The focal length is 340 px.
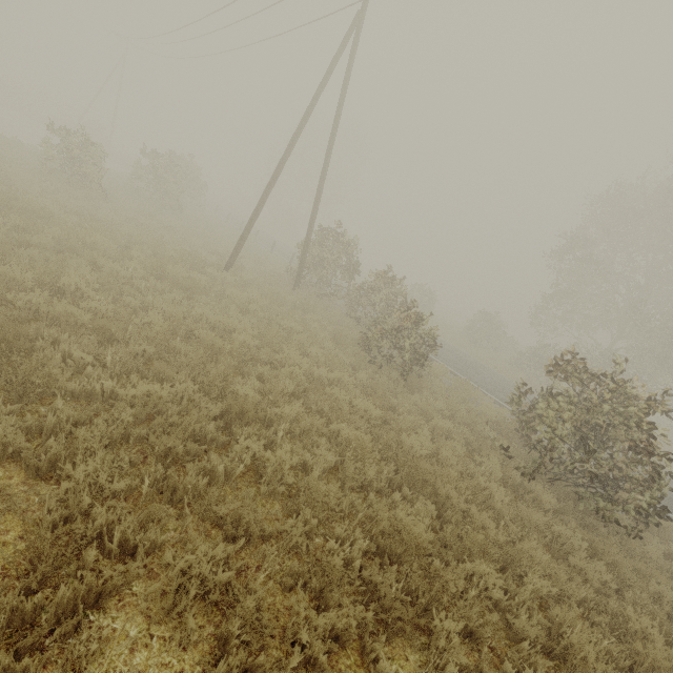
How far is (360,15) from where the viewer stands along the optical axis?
1168 centimetres

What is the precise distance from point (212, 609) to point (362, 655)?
59.9 inches

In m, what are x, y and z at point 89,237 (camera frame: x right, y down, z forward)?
(-6.66, -2.68, 9.09)

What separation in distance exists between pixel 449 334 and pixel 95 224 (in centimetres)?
2338

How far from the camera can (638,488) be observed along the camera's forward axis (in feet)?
22.2

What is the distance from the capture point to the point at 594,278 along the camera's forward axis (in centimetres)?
2230

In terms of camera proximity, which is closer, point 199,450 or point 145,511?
point 145,511

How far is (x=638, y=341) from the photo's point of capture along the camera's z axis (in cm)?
2148

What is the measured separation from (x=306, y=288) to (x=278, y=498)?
13.2 metres

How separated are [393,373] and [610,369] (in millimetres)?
21001

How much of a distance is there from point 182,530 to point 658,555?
9.26 m

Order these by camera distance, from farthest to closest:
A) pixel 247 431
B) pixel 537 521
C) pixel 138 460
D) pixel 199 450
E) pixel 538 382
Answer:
pixel 538 382, pixel 537 521, pixel 247 431, pixel 199 450, pixel 138 460

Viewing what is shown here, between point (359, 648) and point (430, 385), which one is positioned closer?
point (359, 648)

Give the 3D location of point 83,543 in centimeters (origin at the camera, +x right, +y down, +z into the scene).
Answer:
(-225, 184, 299)

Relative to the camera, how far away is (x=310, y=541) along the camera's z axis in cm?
420

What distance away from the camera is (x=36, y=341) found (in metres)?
4.99

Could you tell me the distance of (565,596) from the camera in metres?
5.11

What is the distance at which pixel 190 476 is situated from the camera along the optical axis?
13.2 ft

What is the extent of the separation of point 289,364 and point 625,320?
83.6 feet

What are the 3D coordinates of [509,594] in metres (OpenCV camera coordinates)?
(2.27, 3.39, 4.42)

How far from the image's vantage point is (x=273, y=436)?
5.62m

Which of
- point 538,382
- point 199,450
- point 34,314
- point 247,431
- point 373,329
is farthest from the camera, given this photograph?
point 538,382

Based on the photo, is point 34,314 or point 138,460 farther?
point 34,314
